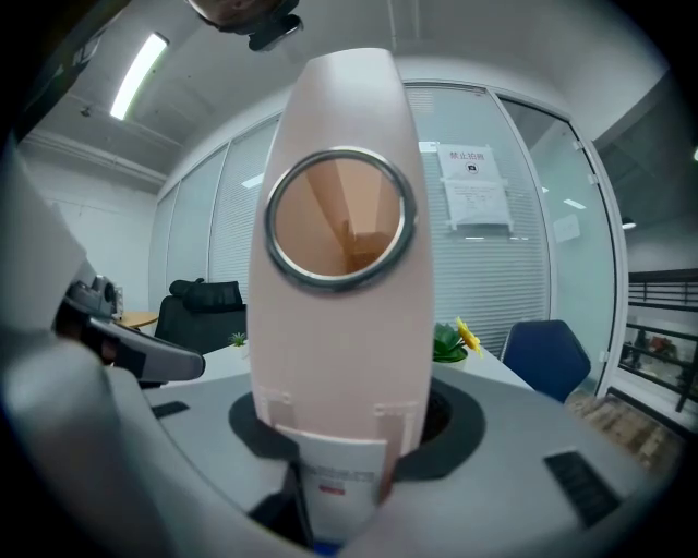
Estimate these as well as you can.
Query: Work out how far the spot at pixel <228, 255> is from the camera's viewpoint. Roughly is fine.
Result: About 974 mm
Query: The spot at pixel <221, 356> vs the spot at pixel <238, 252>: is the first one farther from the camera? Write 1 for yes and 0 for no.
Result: 0
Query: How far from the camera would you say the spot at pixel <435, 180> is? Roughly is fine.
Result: About 684 mm
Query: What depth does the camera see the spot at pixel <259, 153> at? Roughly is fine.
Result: About 952 mm
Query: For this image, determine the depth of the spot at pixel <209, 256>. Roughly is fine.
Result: About 1034 mm
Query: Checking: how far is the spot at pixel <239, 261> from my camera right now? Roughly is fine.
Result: About 944 mm
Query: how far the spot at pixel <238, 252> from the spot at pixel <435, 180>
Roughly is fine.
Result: About 1233 mm
